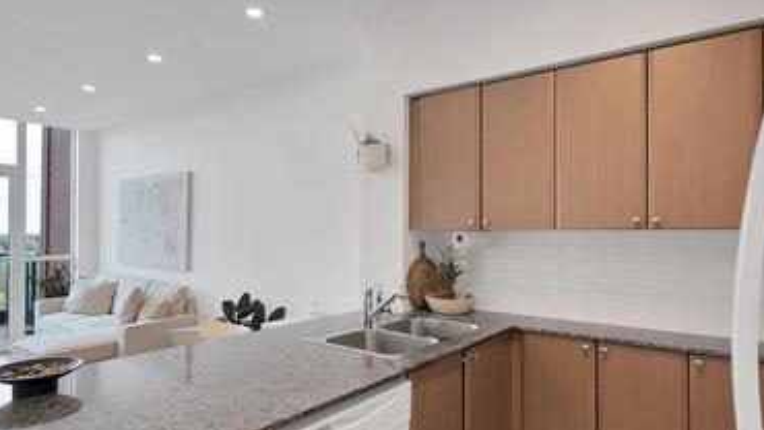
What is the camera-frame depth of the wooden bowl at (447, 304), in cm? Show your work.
Edge pixels: (427, 304), (474, 304)
Real size across the view: about 27.8 cm
Apparent size = 474 - 427 = 47 px
Focal length: about 460 px
Depth = focal length * real size / apparent size = 460 * 27.8 / 47 = 272.1 cm
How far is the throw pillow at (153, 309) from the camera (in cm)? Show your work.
Edge pixels: (139, 312), (169, 306)
Real size across the view: about 30.9 cm
Apparent size = sqrt((169 - 139)^2 + (312 - 306)^2) = 31 px
Depth = focal length * real size / apparent size = 460 * 30.9 / 31 = 458.5 cm
